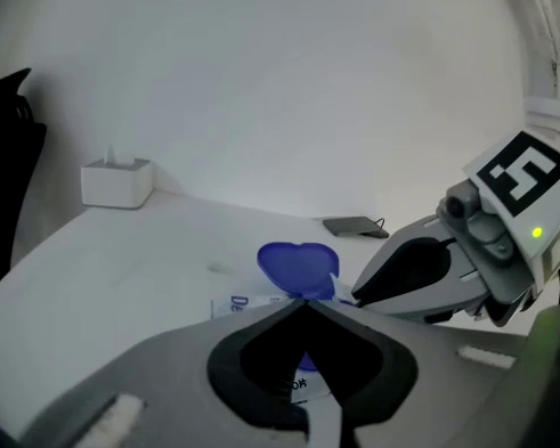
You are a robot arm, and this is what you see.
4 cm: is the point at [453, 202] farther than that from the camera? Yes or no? Yes
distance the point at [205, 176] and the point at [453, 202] As the crow flies, the point at [205, 176] to the point at [453, 202] is 43.7 cm.
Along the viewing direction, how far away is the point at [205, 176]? The point at [205, 176] appears at a camera distance of 38.7 cm.
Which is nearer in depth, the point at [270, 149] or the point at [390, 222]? Looking at the point at [270, 149] and the point at [390, 222], what sits nearer the lens is the point at [270, 149].
